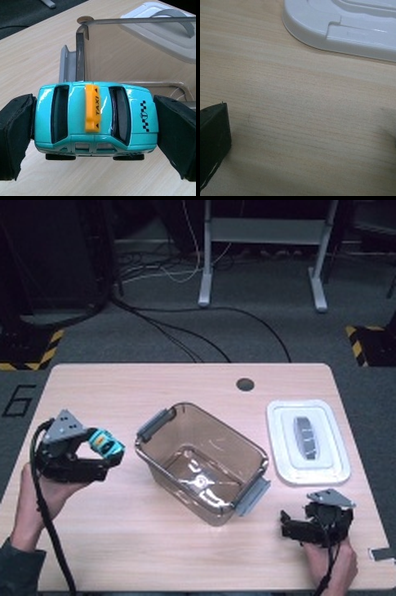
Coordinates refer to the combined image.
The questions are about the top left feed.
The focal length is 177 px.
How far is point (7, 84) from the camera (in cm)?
37.0
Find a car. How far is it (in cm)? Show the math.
Location: (95, 117)
Edge pixels: (34, 120), (157, 120)
Span in pixels = 157 - 34 = 123 px
Actual span: about 6.0 cm
Distance from the camera = focal length * actual span / span in pixels = 177 * 6.0 / 123 = 8.6 cm
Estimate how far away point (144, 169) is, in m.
0.26
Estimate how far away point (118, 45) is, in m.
0.30
